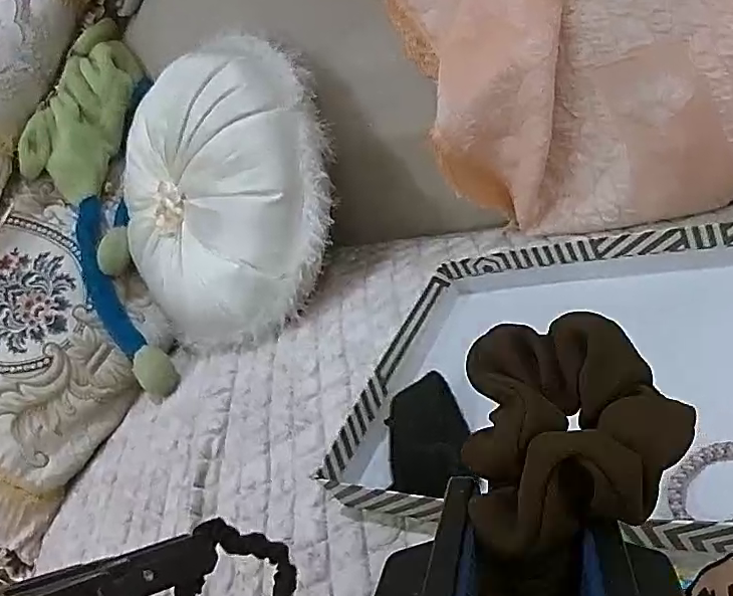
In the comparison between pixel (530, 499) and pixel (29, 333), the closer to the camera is pixel (530, 499).
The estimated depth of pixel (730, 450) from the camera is 276 millimeters.
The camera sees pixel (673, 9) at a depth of 370 millimeters.
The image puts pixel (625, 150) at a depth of 462 millimeters.
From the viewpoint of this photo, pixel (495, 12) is 462 millimeters away.
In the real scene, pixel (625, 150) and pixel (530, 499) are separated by 436 millimeters, point to point.
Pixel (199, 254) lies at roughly 713 millimeters from the camera.
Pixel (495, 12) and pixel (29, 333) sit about 742 millimeters from each other.
